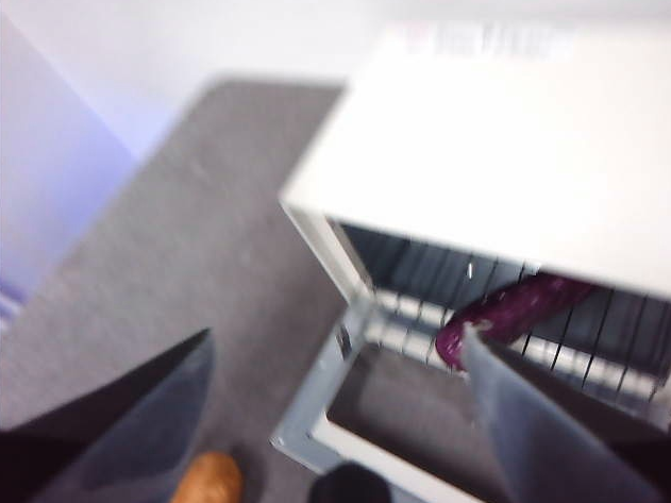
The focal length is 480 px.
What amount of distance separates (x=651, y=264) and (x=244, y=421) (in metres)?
0.415

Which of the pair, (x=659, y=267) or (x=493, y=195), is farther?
(x=493, y=195)

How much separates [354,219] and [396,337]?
16.5cm

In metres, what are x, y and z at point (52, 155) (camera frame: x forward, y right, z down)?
(1.336, -0.778, -0.264)

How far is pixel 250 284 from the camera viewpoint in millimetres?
629

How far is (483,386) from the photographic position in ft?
0.389

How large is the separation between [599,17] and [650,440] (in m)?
0.583

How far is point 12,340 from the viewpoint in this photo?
2.386ft

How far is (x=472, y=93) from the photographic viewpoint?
0.384 metres

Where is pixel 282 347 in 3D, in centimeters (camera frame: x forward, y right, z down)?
(55.6, -6.1, 11.1)

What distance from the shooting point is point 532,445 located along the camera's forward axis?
3.83 inches

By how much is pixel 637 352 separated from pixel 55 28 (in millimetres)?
1300

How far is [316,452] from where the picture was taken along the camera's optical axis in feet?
1.403

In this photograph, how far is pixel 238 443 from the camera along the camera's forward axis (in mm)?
506

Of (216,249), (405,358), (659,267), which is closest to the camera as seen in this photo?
(659,267)

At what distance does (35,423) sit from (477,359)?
9.5cm

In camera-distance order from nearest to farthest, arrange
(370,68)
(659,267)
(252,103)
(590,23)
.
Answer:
(659,267)
(370,68)
(590,23)
(252,103)

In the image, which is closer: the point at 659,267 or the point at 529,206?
the point at 659,267

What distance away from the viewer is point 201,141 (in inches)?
33.87

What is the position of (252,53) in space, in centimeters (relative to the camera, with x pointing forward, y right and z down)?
(85.7, -14.8, -35.3)

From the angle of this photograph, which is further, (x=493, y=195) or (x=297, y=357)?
(x=297, y=357)

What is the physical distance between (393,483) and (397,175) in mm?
248

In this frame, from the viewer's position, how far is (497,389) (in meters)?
0.111
